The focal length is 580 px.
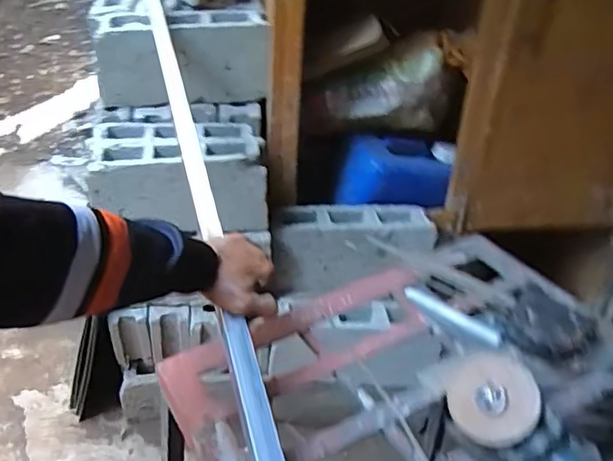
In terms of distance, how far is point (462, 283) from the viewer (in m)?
0.868

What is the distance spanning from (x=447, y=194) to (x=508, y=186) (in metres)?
0.177

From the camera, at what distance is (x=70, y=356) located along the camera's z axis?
1.754 metres

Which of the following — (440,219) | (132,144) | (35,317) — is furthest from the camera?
(440,219)

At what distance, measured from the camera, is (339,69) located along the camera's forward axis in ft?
4.743

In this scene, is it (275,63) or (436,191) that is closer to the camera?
(275,63)

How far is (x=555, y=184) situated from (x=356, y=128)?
52.2 centimetres

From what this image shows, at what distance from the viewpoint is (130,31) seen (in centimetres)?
127.3

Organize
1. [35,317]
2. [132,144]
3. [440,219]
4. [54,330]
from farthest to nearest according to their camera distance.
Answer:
1. [54,330]
2. [440,219]
3. [132,144]
4. [35,317]

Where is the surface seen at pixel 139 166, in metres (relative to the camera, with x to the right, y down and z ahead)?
(-0.376, -0.144, 1.229)

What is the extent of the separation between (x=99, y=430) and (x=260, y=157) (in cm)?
92.7

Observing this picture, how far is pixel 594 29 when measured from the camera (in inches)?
54.48

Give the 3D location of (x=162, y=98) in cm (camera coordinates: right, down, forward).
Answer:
(-36.3, -32.7, 137.6)

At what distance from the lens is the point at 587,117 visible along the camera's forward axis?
151.1cm

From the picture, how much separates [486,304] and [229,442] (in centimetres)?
40.5

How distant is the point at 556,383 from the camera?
0.738m

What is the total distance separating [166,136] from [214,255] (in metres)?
0.761

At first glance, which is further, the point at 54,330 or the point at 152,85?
the point at 54,330

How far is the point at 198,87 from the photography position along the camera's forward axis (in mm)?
1403

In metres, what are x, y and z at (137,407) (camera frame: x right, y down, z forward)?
(-0.478, 0.489, 1.563)

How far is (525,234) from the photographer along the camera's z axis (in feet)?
5.475

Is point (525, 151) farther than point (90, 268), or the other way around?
point (525, 151)

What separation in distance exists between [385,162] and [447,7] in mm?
401
